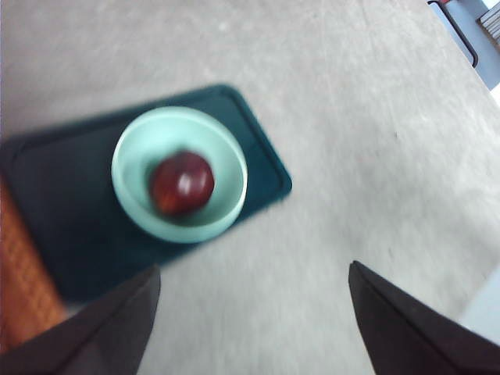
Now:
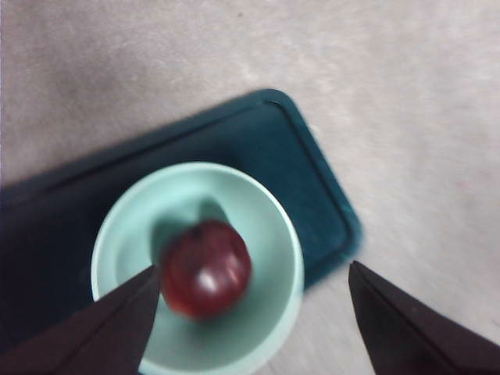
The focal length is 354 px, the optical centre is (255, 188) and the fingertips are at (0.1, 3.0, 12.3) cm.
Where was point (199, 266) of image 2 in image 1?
[182, 171]
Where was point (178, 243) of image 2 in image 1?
[165, 163]
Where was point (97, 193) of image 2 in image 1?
[105, 137]
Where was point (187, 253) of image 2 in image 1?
[172, 165]
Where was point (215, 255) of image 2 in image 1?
[191, 167]
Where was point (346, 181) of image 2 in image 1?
[279, 149]
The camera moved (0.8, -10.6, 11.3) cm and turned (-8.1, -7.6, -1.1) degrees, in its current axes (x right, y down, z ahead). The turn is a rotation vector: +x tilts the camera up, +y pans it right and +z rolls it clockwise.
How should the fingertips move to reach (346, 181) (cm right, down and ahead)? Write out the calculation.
In image 1: (279, 149)
Lens distortion: small
Without the rotation = (279, 149) rotated by (8.1, 7.6, 1.1) degrees = (330, 97)
Shift in y = 97 - 181 = -84 px
Pixels from centre = 97 - 188 = -91 px
Depth = (focal length · move down - pixels from centre · move ahead) / shift = (354 · (-10.6) - (-91) · 11.3) / (-84) = (-3752.4 - (-1028.3)) / (-84) = -2724.1 / (-84) = 32.4 cm
Right of the camera = (x - centre x) · depth / focal length = (346 - 255) · 32.4 / 354 = 8.3 cm
Down from the camera = (y - centre y) · depth / focal length = (181 - 188) · 32.4 / 354 = -0.6 cm
From the fingertips = (right, down, depth) - fingertips = (8.3, -0.6, 32.4) - (0.1, 3.0, 12.3) = (8.2, -3.6, 20.1) cm
Is that point where the fingertips would close? no
